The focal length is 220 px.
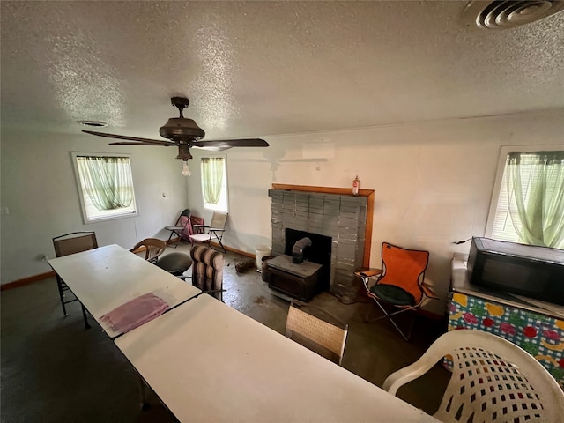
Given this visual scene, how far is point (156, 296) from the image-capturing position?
1.80 meters

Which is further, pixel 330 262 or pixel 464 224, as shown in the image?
pixel 330 262

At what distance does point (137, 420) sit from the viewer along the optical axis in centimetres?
163

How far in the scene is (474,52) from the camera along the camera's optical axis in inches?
36.3

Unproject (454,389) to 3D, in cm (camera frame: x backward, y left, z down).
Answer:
(-120, -93, 95)

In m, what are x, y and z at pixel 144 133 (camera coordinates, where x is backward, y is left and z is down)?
(-3.46, 2.12, -1.21)

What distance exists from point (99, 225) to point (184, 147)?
3678mm

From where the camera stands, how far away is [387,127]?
2.70 meters

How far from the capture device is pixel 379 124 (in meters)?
2.64

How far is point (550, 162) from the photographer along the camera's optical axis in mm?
2002

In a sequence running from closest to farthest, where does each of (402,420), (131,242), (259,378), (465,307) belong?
1. (402,420)
2. (259,378)
3. (465,307)
4. (131,242)

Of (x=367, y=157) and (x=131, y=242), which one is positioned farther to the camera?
(x=131, y=242)

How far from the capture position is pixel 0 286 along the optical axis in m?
3.36

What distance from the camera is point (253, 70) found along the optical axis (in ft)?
3.74

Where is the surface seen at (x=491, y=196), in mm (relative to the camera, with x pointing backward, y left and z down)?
(-2250, -2109, -147)

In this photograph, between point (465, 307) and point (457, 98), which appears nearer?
point (457, 98)

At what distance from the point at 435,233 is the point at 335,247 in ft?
3.93

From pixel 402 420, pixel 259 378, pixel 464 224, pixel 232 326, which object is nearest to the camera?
pixel 402 420

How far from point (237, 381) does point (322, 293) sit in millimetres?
2343

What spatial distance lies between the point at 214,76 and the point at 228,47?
0.35m

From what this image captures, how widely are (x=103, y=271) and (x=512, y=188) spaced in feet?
13.6

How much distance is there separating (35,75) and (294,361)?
2090 mm

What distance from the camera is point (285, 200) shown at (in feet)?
11.8
